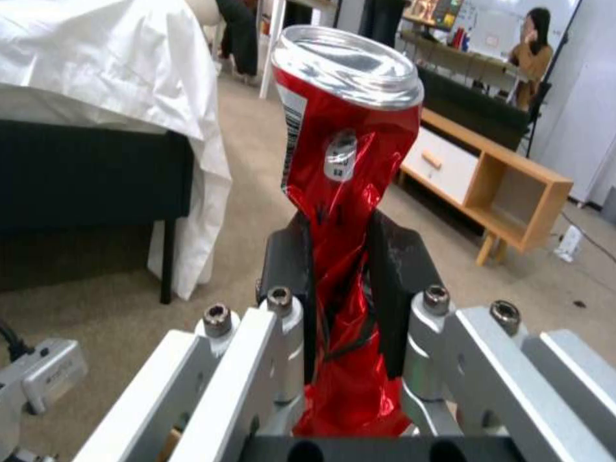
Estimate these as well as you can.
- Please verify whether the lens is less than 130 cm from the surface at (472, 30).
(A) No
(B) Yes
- A
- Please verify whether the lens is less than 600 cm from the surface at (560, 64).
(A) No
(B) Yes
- B
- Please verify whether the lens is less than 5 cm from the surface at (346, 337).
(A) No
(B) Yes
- A
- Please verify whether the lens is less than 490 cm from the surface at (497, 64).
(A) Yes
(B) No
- A
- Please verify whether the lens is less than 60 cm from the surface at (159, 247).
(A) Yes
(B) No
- B
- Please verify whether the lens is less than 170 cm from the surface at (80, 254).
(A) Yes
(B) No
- A
